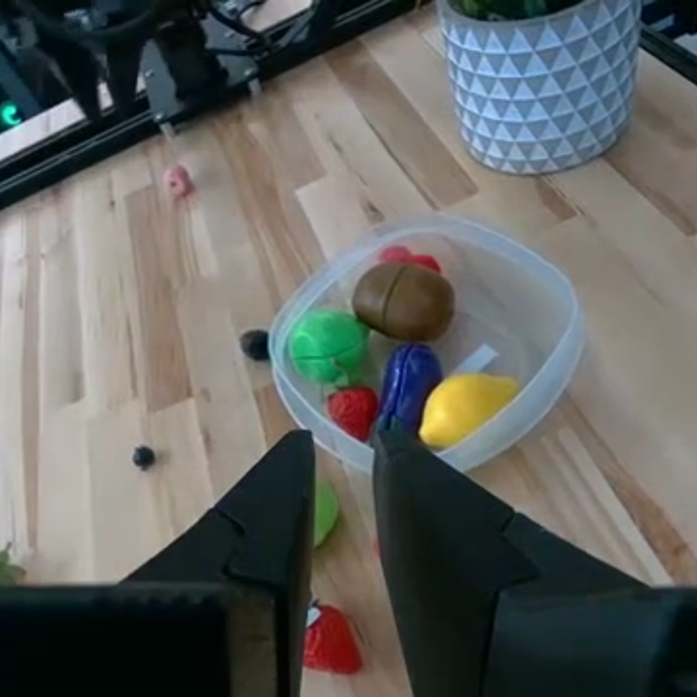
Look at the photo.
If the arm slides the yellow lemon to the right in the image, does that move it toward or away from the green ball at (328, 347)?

away from

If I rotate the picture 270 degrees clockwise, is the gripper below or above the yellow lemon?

below

